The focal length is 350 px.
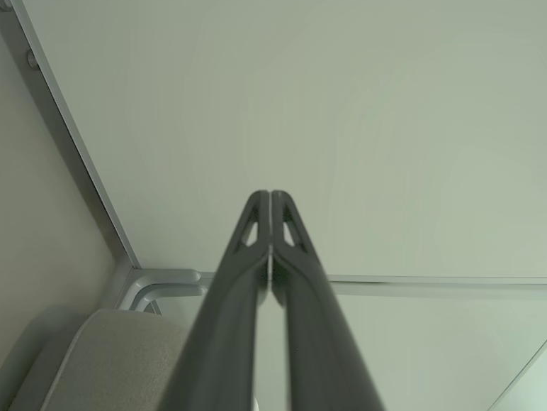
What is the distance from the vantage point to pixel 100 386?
556 mm

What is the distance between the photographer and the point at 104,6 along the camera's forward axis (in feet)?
1.580

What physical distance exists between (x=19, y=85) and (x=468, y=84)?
29.73 inches

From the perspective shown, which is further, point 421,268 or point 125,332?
point 421,268

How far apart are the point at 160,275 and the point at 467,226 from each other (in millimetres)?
724

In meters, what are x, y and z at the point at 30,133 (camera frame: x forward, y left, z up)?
(0.606, 0.452, 0.134)

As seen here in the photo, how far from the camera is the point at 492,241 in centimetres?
72.2

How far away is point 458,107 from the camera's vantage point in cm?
54.0

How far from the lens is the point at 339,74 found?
1.727 ft

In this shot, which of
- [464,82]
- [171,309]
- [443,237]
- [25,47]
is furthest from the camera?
[171,309]

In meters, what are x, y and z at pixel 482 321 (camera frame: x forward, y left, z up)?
(0.895, -0.528, -0.292)

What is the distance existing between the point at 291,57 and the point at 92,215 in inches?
23.75

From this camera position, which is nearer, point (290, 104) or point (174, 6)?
point (174, 6)

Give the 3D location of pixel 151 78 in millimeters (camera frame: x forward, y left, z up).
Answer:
(552, 202, 212)

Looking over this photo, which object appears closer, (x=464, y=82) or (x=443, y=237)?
(x=464, y=82)

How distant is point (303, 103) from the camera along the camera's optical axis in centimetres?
56.5

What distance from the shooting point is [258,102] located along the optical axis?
57.0 cm

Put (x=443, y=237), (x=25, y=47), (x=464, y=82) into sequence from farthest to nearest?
(x=443, y=237), (x=25, y=47), (x=464, y=82)

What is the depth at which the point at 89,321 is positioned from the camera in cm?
66.1

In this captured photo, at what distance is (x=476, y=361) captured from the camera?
1024 millimetres

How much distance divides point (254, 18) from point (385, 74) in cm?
21.6

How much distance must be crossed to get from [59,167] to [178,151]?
0.891ft

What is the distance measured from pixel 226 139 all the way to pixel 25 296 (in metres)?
0.466
